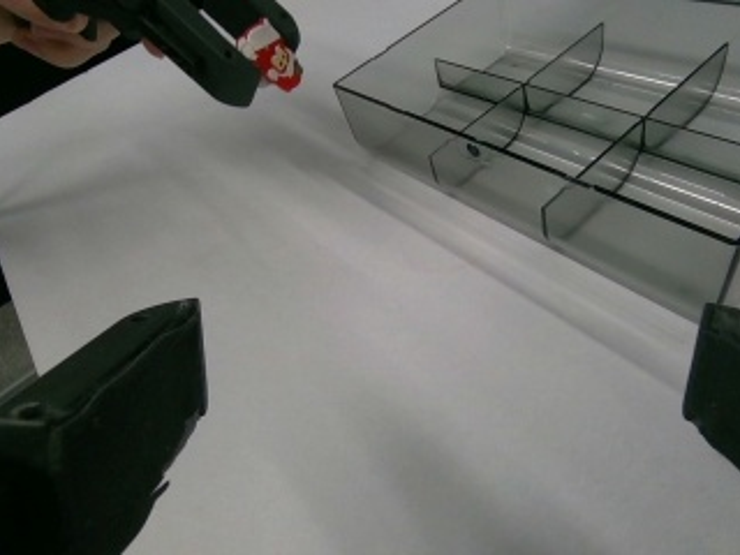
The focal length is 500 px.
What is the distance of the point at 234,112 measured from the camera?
0.353 metres

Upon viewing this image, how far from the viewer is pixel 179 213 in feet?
0.958

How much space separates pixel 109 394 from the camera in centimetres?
6.3

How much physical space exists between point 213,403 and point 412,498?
89 mm

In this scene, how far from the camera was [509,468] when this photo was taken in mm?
147

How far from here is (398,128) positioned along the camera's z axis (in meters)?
0.216

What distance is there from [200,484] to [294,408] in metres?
0.041

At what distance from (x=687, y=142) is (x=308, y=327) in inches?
6.88

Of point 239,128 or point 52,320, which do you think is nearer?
point 52,320

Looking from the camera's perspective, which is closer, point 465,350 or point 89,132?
point 465,350

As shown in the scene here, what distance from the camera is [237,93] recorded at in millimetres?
183

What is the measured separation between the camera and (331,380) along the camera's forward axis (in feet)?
0.615

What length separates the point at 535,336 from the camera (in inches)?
6.75

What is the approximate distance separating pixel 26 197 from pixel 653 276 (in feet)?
1.329

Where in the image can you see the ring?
[276,58]

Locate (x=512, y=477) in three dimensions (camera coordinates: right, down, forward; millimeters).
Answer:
(42, 59, 145)

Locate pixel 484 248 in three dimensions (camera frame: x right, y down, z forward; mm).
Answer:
(47, -12, 203)

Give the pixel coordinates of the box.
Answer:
(597, 139)
